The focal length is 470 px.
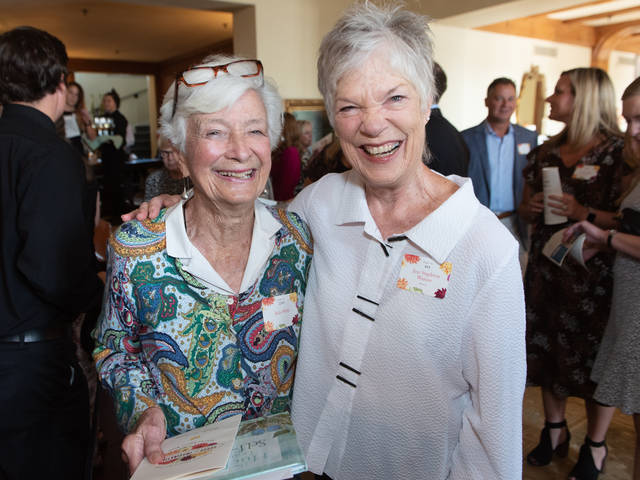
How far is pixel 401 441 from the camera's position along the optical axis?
133cm

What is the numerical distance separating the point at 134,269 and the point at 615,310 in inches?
84.3

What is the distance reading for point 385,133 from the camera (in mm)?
1301

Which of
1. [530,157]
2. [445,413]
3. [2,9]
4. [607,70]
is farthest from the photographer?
[607,70]

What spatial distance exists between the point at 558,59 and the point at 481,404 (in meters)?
9.02

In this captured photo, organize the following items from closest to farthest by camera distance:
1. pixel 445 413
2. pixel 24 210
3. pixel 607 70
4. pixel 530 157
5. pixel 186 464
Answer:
pixel 186 464, pixel 445 413, pixel 24 210, pixel 530 157, pixel 607 70

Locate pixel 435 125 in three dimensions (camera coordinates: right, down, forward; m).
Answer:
(0.69, -0.68, 2.82)

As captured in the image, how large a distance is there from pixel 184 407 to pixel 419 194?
91 centimetres

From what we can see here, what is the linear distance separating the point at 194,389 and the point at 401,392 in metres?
0.58

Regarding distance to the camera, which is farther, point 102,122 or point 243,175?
point 102,122

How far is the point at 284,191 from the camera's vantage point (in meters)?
4.81

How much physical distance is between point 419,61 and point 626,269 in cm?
155

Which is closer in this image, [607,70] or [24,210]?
[24,210]

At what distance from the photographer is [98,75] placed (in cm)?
1556

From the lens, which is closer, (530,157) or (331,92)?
(331,92)

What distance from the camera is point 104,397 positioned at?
3.48m

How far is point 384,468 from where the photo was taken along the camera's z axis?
1.38 m

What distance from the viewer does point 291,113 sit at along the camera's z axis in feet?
19.0

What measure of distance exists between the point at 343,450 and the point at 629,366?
1470mm

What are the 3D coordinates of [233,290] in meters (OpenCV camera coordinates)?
(-0.25, 0.15, 1.38)

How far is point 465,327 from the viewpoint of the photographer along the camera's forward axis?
46.8 inches

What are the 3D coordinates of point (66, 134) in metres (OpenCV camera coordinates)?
(-2.26, -0.93, 4.14)

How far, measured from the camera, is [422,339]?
124 cm
